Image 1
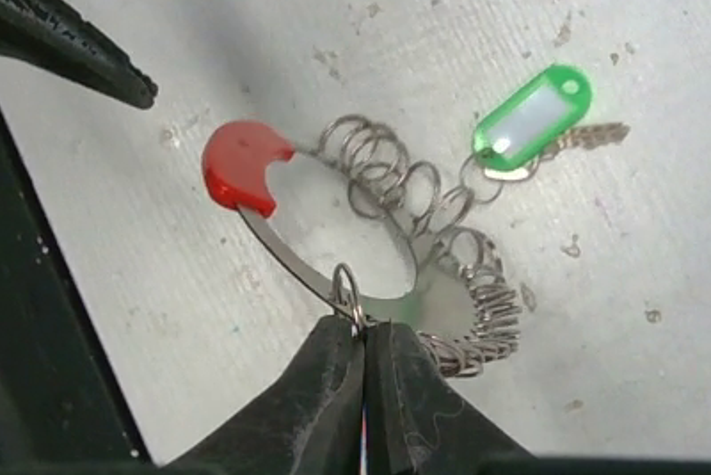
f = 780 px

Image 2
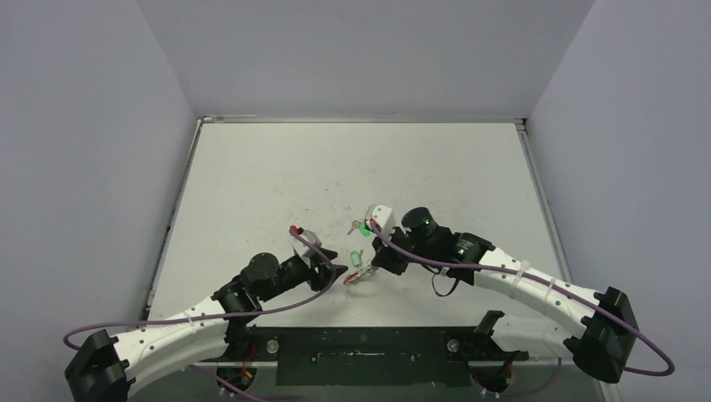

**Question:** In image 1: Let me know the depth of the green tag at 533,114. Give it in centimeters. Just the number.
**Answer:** 28.3

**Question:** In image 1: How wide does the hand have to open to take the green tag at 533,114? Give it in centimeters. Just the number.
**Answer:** 2.2

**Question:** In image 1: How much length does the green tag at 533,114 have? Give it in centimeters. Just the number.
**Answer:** 4.8

